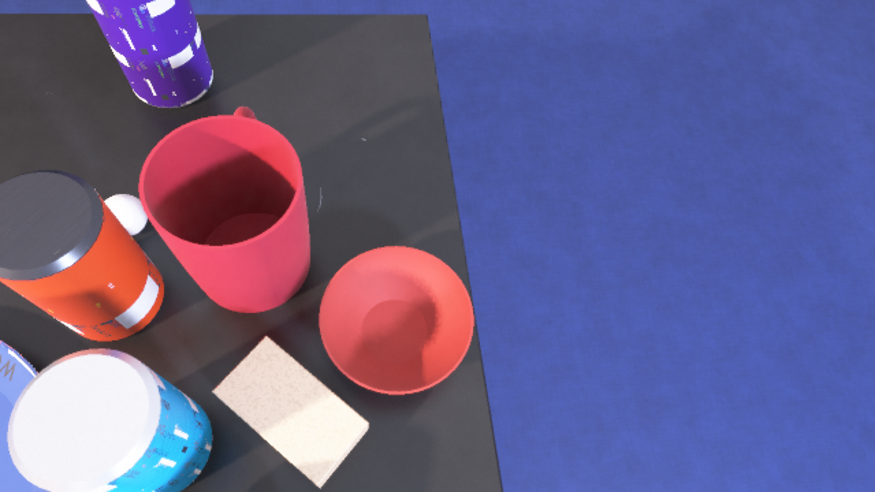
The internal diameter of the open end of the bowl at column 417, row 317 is 10 cm.
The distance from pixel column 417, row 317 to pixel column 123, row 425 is 21 cm.
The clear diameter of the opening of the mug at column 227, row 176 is 8 cm.
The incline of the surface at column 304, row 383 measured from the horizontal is 0 deg.
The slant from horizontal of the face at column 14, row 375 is 22 deg.
